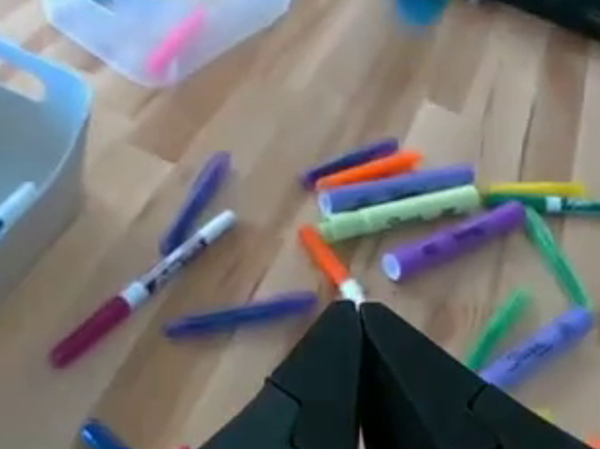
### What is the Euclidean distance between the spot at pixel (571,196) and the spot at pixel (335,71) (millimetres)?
209 millimetres

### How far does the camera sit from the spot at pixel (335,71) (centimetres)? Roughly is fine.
52 centimetres

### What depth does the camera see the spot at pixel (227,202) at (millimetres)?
408 millimetres

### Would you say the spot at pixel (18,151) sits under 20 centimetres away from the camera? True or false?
False

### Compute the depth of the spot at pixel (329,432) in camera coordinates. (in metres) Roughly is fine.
0.06 metres

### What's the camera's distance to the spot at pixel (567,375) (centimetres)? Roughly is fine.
38 centimetres

